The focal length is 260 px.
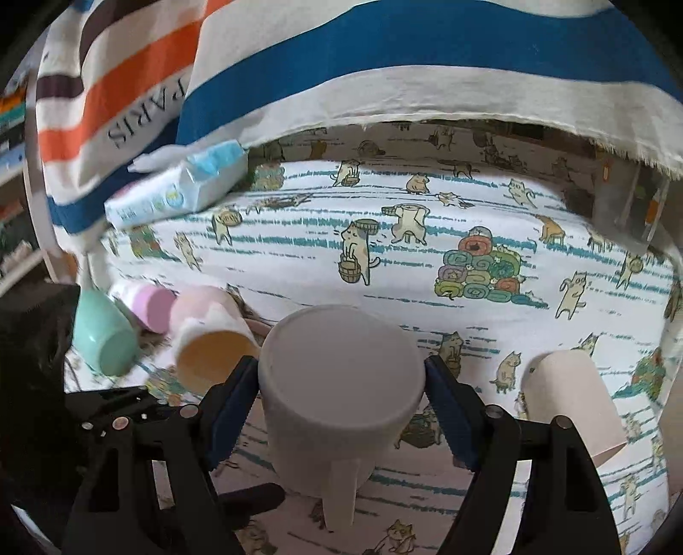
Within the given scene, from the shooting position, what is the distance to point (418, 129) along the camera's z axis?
0.871ft

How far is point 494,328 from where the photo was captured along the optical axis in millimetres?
205

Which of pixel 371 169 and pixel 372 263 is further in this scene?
pixel 371 169

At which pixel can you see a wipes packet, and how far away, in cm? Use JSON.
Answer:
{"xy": [179, 192], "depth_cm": 21.5}

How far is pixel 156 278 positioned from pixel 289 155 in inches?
10.32

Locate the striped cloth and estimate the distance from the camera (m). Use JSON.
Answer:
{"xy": [384, 77], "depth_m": 0.149}

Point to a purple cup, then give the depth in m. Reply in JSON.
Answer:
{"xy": [151, 307], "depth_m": 0.277}

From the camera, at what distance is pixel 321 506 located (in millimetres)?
139

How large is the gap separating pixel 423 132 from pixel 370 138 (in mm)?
66

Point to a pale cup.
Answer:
[572,405]

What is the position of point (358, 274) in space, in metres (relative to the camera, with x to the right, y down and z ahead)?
(0.014, -0.011, 0.213)

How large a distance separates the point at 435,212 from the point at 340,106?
12.0cm

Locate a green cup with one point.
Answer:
(102, 337)

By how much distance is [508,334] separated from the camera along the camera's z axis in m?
0.20

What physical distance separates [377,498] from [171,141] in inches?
18.73

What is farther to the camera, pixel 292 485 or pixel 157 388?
pixel 157 388

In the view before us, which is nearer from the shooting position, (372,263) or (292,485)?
(292,485)

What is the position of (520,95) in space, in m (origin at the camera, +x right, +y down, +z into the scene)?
(0.139, -0.149, 0.125)

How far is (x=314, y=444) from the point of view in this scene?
91 mm

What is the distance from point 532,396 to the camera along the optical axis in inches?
6.78

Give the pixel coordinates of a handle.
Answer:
[341,492]

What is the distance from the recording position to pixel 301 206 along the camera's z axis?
20.8cm

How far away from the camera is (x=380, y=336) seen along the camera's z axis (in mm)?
122
